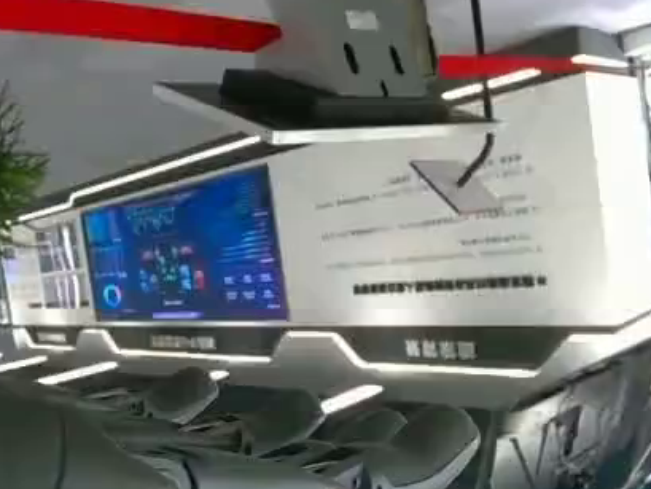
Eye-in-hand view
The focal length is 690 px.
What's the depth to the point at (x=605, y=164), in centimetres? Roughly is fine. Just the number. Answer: 508
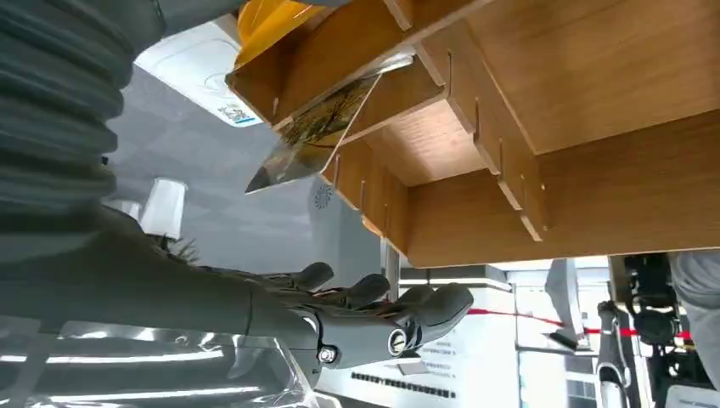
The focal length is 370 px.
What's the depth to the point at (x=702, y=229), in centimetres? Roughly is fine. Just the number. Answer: 16
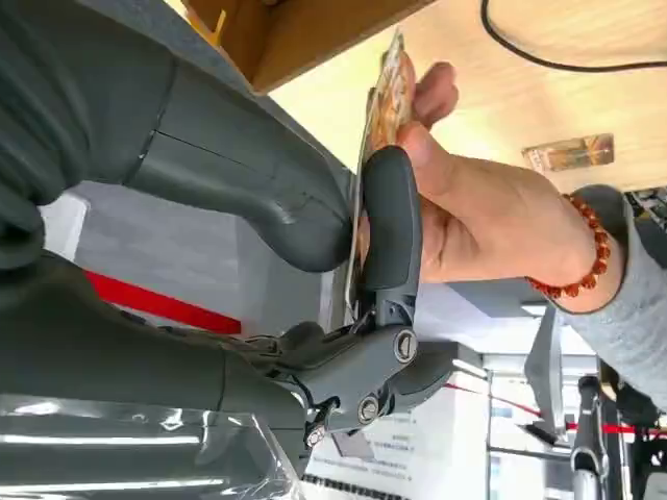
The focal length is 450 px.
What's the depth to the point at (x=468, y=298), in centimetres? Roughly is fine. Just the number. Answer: 368
